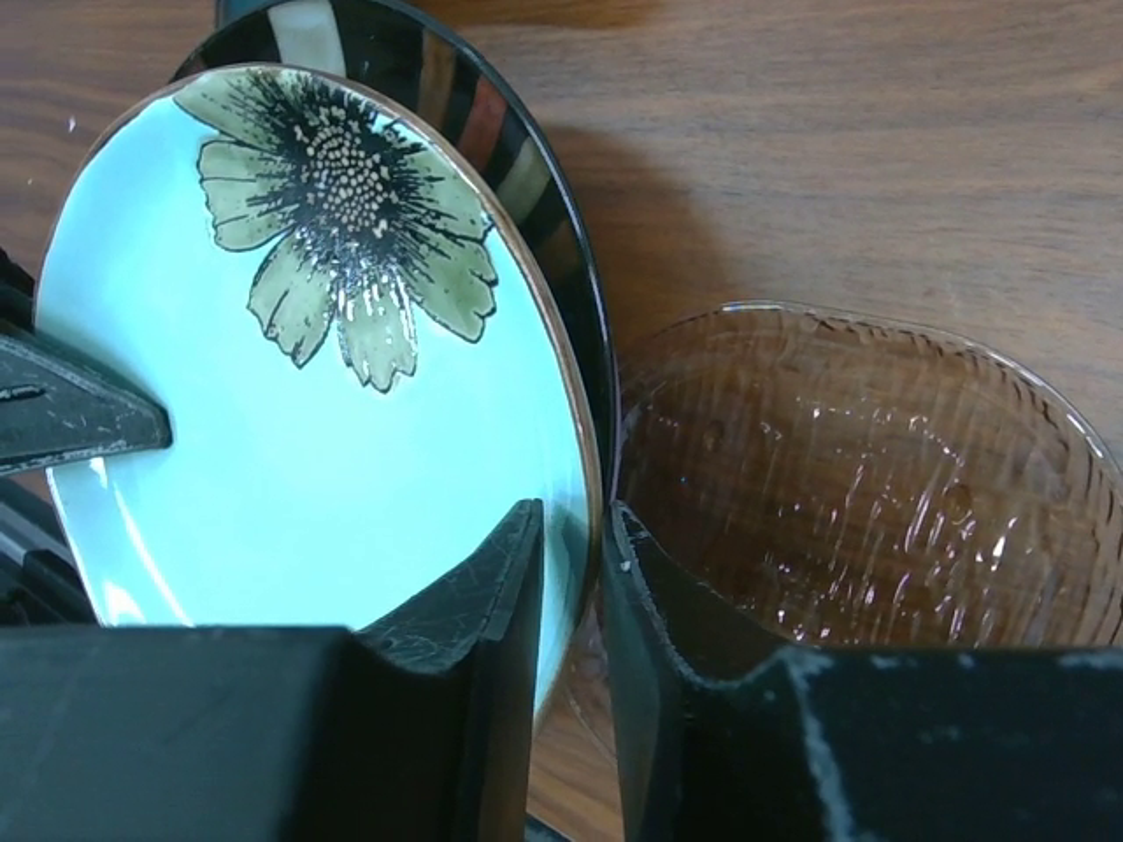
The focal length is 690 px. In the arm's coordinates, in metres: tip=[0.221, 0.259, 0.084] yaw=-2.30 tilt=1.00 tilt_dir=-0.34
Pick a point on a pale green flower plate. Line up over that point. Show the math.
Pale green flower plate: at (278, 253)
Spot straight below the gripper: (569, 514)
Error right in the image ≈ -0.091 m
Error up in the image ≈ 0.069 m
Image right, in the arm's axes = (cos(yaw), sin(yaw)) = (cos(-2.30), sin(-2.30)) = (-0.666, -0.746)
Image up, in the arm's axes = (-sin(yaw), cos(yaw)) = (0.746, -0.666)
Move = error right × image right + error up × image up = -0.091 × (-0.666, -0.746) + 0.069 × (0.746, -0.666) = (0.112, 0.022) m
Target = tip + move = (0.221, 0.259) + (0.112, 0.022) = (0.333, 0.281) m
Distance to move = √(0.112² + 0.022²) = 0.114 m
Lined up already (within 0.02 m)? 0.114 ≥ 0.02, so no
